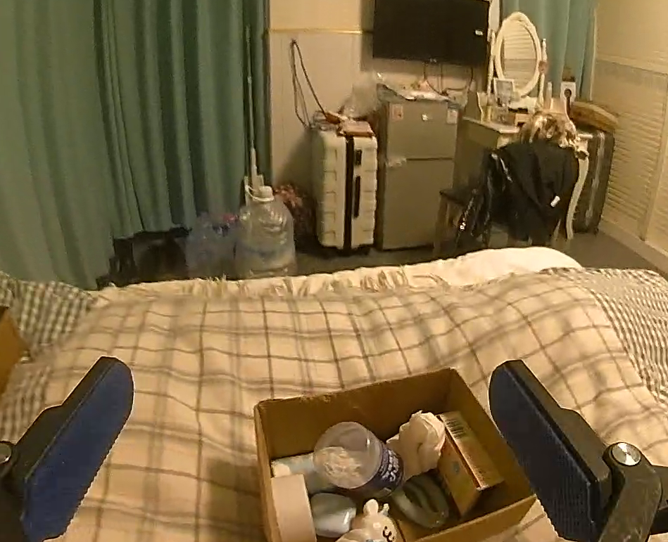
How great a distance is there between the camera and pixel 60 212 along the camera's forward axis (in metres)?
1.504

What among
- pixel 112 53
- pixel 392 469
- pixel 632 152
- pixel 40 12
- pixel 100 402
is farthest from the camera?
pixel 632 152

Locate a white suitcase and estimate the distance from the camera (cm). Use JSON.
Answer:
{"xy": [345, 187], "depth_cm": 207.2}

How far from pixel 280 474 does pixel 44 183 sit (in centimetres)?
143.7

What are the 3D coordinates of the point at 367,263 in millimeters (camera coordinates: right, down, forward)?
(169, -39, 2210)

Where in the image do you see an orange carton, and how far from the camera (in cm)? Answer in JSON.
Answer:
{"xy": [468, 461], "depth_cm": 37.1}

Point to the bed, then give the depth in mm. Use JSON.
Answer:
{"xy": [397, 319], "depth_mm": 645}

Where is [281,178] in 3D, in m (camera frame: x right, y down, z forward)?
(-0.298, -0.527, 2.431)

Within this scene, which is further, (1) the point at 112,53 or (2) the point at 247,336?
(1) the point at 112,53

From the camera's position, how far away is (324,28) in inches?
81.48

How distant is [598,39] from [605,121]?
0.666 m

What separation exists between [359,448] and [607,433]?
28.7 centimetres

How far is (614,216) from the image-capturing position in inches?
96.96

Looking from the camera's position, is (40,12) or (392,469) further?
(40,12)

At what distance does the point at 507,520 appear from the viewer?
296mm

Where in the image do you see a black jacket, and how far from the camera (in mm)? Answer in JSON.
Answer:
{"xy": [533, 179], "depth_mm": 1449}

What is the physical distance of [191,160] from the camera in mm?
2315

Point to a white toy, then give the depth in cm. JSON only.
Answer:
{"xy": [373, 530], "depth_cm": 33.7}

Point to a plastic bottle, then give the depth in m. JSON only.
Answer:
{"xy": [358, 461], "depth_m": 0.375}

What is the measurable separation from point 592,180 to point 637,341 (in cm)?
232.5

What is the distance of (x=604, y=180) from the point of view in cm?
241.0

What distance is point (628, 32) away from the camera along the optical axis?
6.582 feet

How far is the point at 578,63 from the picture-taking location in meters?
2.375
